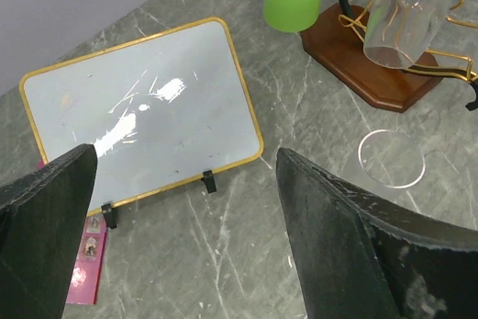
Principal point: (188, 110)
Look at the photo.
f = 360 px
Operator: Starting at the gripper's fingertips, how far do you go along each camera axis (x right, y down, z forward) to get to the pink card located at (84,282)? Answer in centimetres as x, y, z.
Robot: (-14.1, 21.4, 33.1)
